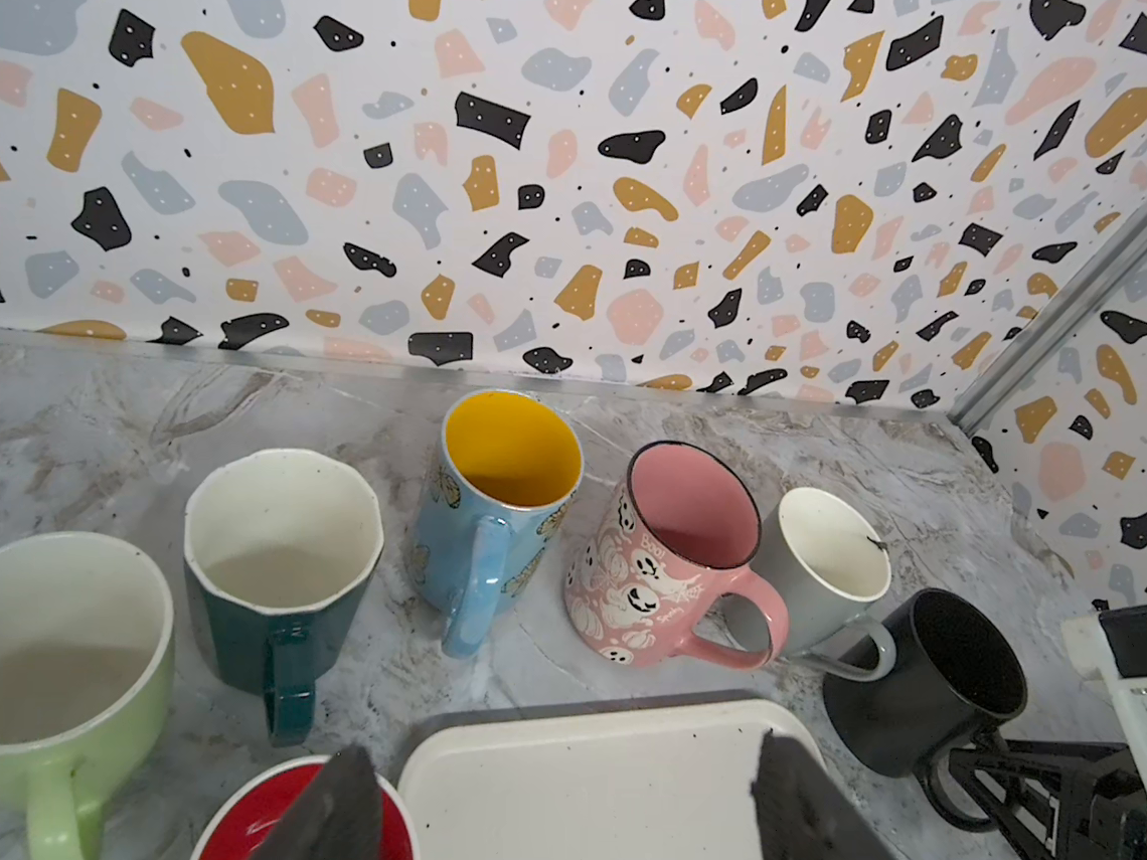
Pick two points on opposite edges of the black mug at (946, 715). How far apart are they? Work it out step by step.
Real size: about 11.2 cm
Opposite edges: (886, 775), (1012, 651)
Size in pixels = sqrt((1012 - 886)^2 + (775 - 651)^2) = 177 px
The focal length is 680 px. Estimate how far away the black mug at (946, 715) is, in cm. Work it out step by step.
Depth = focal length * real size / size in pixels = 680 * 11.2 / 177 = 43.0 cm
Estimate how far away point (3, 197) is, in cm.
41.8
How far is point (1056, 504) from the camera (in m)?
0.768
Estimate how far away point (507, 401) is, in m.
0.410
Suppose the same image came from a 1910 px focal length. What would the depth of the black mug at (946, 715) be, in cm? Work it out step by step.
Depth = focal length * real size / size in pixels = 1910 * 11.2 / 177 = 120.9 cm
